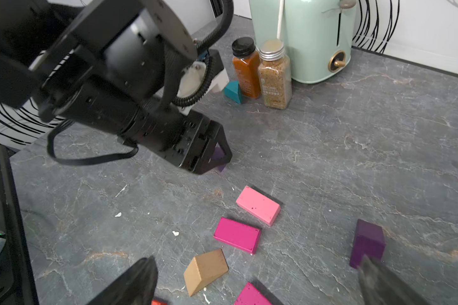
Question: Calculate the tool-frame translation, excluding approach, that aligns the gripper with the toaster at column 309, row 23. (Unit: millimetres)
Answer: Right: 80 millimetres and up: 101 millimetres

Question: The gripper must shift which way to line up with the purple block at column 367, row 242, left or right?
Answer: Right

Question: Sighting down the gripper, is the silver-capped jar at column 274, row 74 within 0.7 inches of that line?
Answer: Nope

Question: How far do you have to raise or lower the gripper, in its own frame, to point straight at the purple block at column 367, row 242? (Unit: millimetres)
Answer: Down: 114 millimetres

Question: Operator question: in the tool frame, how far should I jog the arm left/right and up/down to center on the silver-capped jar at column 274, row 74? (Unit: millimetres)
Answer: Right: 25 millimetres and up: 30 millimetres

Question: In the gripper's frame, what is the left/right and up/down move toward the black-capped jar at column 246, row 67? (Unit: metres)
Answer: Left: 0.025 metres and up: 0.034 metres

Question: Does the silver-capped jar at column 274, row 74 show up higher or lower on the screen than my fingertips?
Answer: Higher

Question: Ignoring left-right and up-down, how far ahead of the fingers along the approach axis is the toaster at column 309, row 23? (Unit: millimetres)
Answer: 330 millimetres

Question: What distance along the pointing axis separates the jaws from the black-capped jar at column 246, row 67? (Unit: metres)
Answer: 0.354 metres

